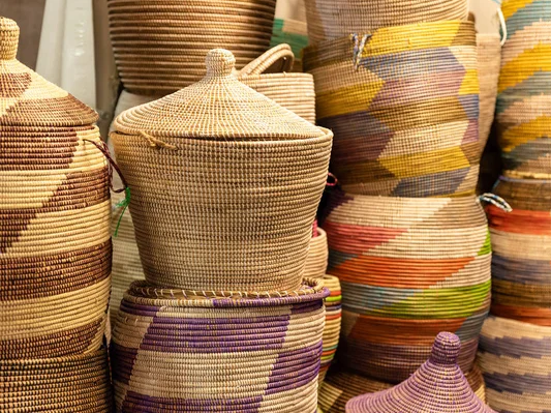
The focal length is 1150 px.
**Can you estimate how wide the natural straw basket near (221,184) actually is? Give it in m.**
0.38 m

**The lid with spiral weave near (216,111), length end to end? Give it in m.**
0.36 m

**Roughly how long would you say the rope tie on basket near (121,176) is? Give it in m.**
0.17 m

